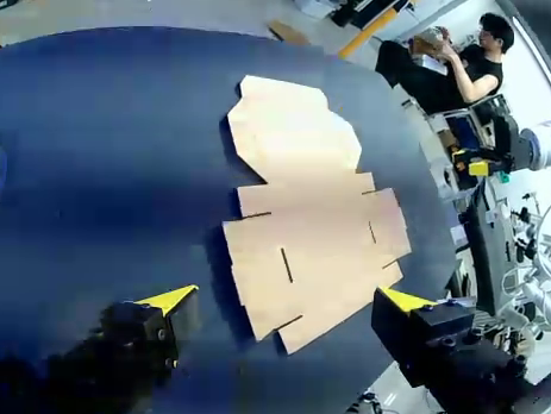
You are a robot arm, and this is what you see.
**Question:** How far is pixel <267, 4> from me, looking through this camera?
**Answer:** 73.8 inches

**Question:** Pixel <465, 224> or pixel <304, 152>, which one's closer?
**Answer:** Pixel <304, 152>

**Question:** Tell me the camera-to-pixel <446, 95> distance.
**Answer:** 45.2 inches

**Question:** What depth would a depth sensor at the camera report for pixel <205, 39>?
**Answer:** 13.5 inches

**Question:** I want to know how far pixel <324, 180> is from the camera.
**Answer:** 15.2 inches

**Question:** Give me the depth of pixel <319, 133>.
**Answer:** 16.3 inches

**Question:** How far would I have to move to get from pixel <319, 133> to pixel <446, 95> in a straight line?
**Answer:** 52.0 inches

